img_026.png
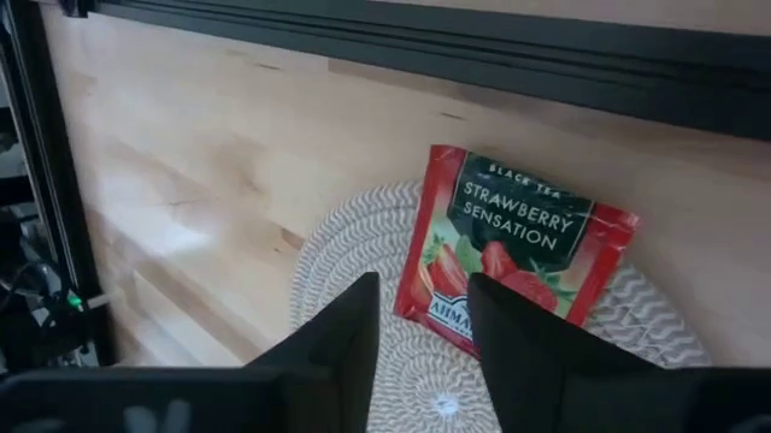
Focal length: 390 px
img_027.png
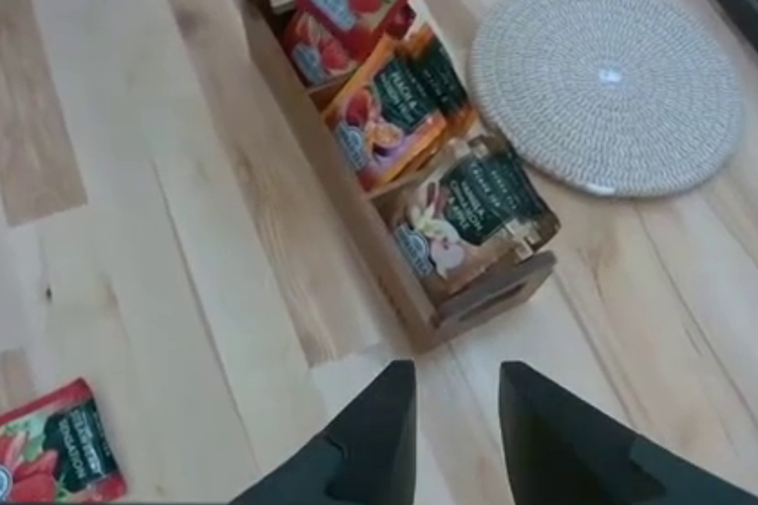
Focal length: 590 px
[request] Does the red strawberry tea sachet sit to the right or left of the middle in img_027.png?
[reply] left
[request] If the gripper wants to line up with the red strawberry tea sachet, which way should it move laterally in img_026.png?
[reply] right
